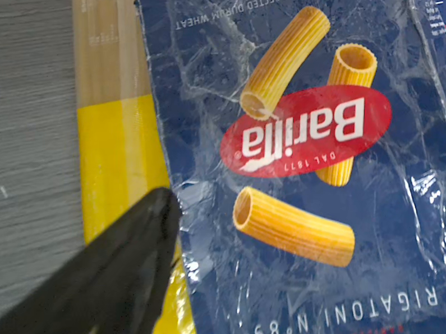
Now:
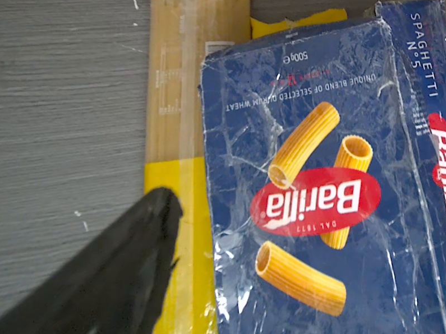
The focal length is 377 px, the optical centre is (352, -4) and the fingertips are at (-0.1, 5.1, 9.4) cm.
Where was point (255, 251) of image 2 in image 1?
[231, 201]
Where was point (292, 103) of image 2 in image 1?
[265, 12]
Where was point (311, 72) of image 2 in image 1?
out of view
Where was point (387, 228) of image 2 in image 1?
[404, 153]
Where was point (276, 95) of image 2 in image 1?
[243, 4]
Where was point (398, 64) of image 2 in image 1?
out of view
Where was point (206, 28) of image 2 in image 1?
out of view
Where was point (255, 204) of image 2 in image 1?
[226, 144]
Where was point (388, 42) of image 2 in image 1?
out of view
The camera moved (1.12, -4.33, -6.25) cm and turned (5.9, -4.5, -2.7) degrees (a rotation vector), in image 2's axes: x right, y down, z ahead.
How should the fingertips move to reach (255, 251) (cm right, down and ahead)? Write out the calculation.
Same point in image 1: (231, 201)
Lens distortion: small, but non-square pixels can throw off triangulation
Depth by eye ~ 24.1 cm
Right of the camera ~ -6.3 cm
Down from the camera ~ 15.3 cm
From the fingertips = (right, down, depth) - fingertips = (-6.3, 15.3, 24.1) - (-0.1, 5.1, 9.4) = (-6.2, 10.2, 14.7) cm
Between the fingers? no
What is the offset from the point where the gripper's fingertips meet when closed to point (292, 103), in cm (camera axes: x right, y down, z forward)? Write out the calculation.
Same point in image 1: (265, 12)
Lens distortion: small, but non-square pixels can throw off triangulation
Depth by eye ~ 26.0 cm
Right of the camera ~ -4.2 cm
Down from the camera ~ 6.9 cm
From the fingertips = (right, down, depth) - fingertips = (-4.2, 6.9, 26.0) - (-0.1, 5.1, 9.4) = (-4.1, 1.8, 16.6) cm
Between the fingers? no
